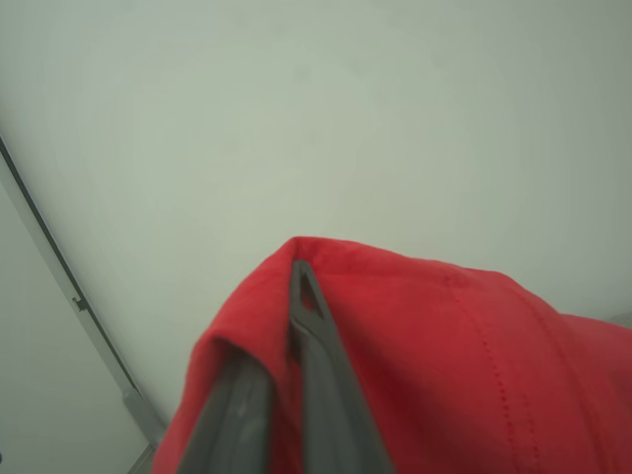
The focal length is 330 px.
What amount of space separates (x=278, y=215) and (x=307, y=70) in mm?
213

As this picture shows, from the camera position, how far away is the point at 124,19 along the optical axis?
491 mm

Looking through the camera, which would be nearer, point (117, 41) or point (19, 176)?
point (117, 41)

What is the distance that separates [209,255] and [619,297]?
24.87 inches

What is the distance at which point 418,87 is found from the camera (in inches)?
16.34

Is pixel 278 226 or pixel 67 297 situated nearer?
pixel 278 226

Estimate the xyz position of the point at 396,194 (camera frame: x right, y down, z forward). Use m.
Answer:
(0.113, -0.059, 0.465)

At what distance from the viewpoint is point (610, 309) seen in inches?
16.60

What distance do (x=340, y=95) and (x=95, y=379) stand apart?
0.790 meters

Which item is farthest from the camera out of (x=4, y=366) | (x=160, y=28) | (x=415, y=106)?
(x=4, y=366)

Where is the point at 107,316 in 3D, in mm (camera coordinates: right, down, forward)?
(-522, 198, 768)

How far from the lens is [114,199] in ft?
2.089

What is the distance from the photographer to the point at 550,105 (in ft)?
1.240

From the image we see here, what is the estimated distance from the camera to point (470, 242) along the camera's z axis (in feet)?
1.491

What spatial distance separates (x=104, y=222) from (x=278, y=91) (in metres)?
0.479

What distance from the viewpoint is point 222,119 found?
19.94 inches

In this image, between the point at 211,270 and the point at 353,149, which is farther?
the point at 211,270

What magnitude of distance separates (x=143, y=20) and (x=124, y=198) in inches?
12.25

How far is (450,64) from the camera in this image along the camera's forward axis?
15.62 inches

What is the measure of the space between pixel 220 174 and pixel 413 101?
12.29 inches

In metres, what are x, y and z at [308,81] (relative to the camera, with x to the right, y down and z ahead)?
(-0.011, -0.208, 0.451)

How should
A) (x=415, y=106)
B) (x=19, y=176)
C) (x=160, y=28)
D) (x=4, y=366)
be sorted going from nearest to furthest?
(x=415, y=106)
(x=160, y=28)
(x=4, y=366)
(x=19, y=176)

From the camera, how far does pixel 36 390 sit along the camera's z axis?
1.924 feet
